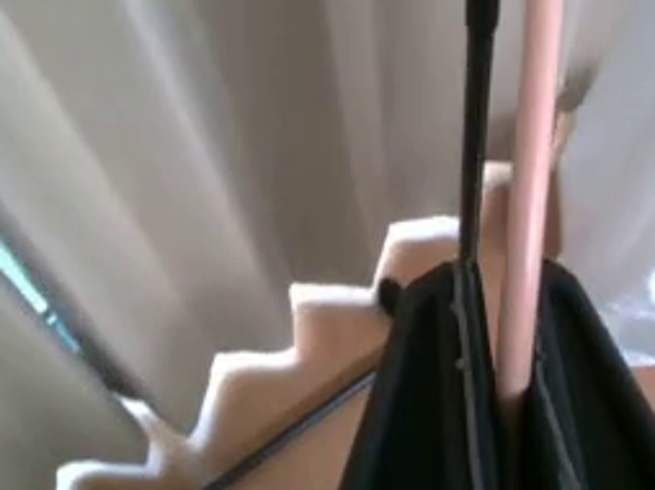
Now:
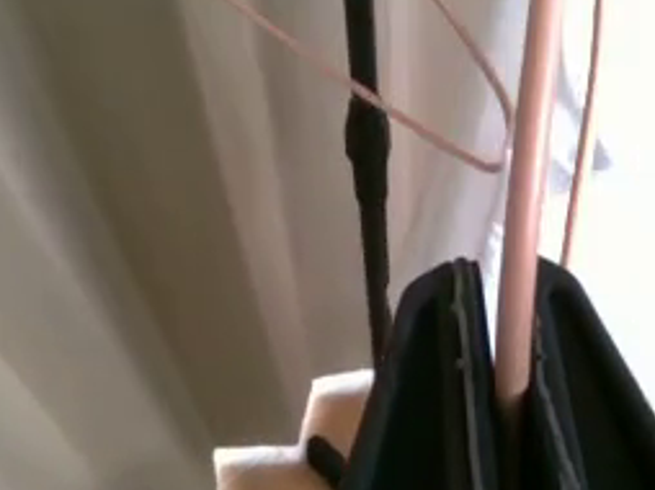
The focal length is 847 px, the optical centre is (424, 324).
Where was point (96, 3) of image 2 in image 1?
out of view
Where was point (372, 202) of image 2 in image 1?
[482, 31]
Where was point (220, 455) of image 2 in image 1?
[297, 291]
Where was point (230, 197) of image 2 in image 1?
[329, 23]
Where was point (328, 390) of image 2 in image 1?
[405, 236]
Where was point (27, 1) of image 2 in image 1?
out of view
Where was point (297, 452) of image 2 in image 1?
[370, 293]
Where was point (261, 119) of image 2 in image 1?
out of view
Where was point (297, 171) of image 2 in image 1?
[393, 3]
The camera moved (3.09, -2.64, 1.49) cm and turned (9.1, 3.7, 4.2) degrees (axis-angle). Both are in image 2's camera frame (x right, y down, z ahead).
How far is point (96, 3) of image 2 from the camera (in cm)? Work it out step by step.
Match in image 1: out of view, so can't triangulate
Estimated depth: about 68.1 cm
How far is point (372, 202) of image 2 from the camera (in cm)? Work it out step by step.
Match in image 1: (482, 31)
Lens distortion: small
Without the rotation = (482, 31) rotated by (-9.1, -3.7, -4.2) degrees = (410, 174)
Shift in x = 410 - 372 = 38 px
Pixels from centre = 410 - 424 = -14 px
Depth = (focal length * move right - pixels from centre * move ahead) / shift = (847 * 3.09 - (-14) * 1.49) / 38 = (2617.23 - (-20.86)) / 38 = 2638.09 / 38 = 69.4 cm
